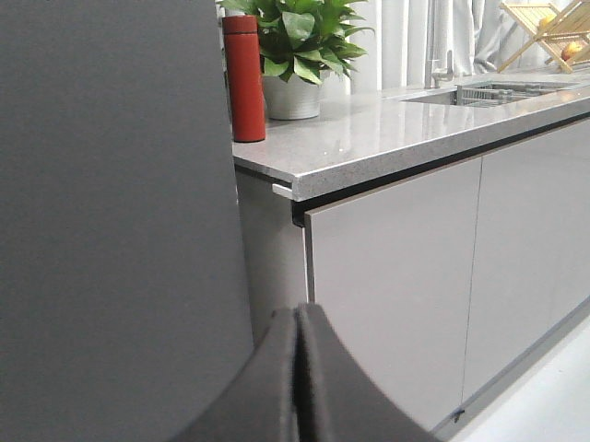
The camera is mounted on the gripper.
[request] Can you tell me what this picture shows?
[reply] It shows a kitchen counter with a sink, a potted plant and a red cylinder on it, seen past a big dark grey surface, with a dark gripper at the bottom edge.
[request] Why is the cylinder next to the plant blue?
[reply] It's actually red, not blue.
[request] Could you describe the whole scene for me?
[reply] A pale speckled counter with plain light grey fronts runs back to the right, with a sink and tap farther along and a wooden rack holding round fruit-like items at the far end. A leafy green plant in a pale pot and a red cylinder stand near its closer end. A large dark grey surface fills the left side, and a dark gripper pokes in from the bottom.
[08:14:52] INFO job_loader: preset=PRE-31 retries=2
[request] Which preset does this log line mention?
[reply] PRE-31.
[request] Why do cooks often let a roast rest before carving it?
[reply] Resting helps the meat keep more of its juices when it's cut.
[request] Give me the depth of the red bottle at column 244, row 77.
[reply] 84.9cm
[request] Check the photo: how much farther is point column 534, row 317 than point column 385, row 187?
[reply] 53.5cm
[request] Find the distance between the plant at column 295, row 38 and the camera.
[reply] 97.9cm
